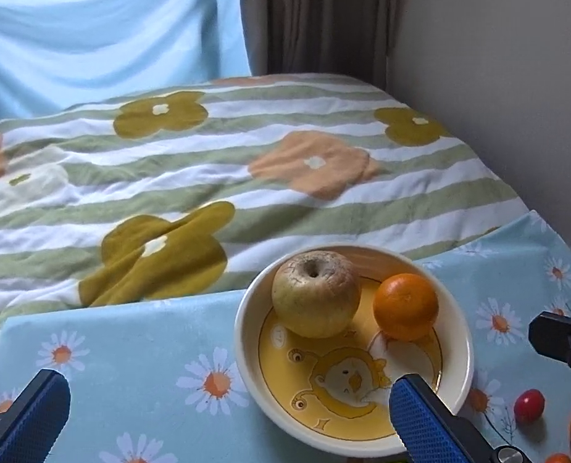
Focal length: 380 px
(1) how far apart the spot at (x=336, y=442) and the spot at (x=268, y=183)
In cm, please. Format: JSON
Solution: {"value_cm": 60.4}
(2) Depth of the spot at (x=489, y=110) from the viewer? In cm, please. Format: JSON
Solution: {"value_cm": 100.0}
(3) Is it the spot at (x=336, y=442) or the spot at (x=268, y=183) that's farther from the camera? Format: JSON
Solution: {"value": "spot at (x=268, y=183)"}
